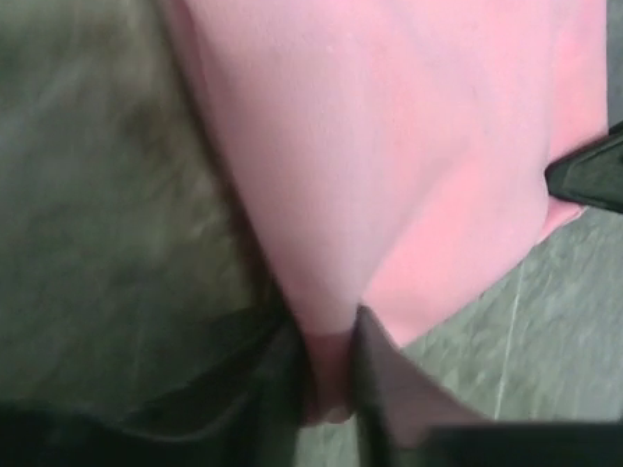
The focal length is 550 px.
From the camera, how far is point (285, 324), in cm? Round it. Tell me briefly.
Point (285, 324) lies at roughly 12 cm from the camera.
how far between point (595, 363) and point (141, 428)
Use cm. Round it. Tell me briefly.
Straight-line distance, point (595, 363) to point (141, 428): 38 cm.
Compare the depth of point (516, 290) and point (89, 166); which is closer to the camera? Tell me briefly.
Comparing point (516, 290) with point (89, 166), the nearer to the camera is point (89, 166).
